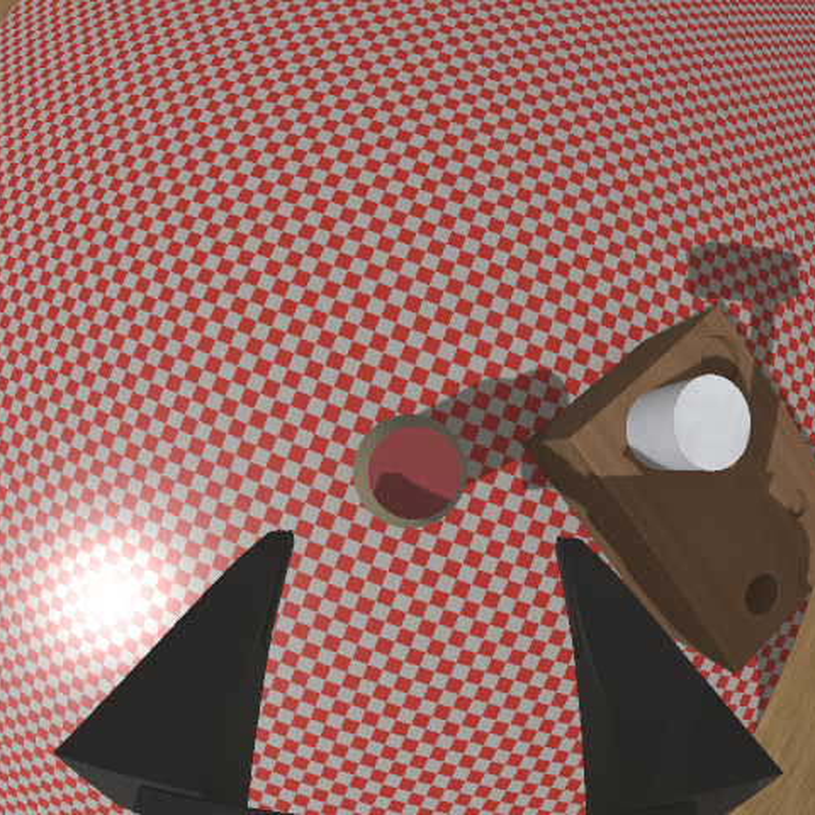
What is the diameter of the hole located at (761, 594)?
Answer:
2 centimeters
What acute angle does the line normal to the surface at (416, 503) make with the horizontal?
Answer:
90 deg
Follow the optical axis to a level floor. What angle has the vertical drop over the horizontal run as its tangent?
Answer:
84 deg
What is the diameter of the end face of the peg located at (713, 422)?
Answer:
3 centimeters
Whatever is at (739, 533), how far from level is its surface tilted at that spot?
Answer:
0 deg
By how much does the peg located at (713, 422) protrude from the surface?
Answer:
4 centimeters
